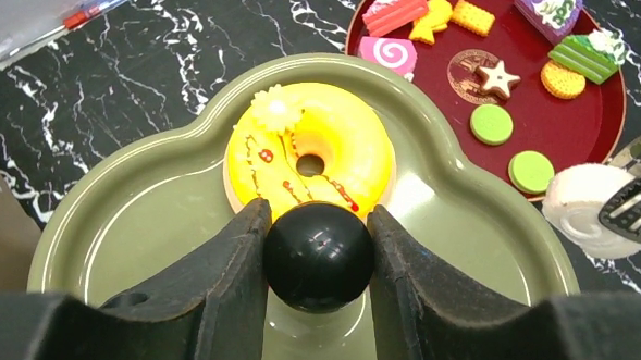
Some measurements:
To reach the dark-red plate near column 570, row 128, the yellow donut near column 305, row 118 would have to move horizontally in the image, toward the right.
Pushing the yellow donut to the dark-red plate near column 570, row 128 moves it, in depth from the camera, farther
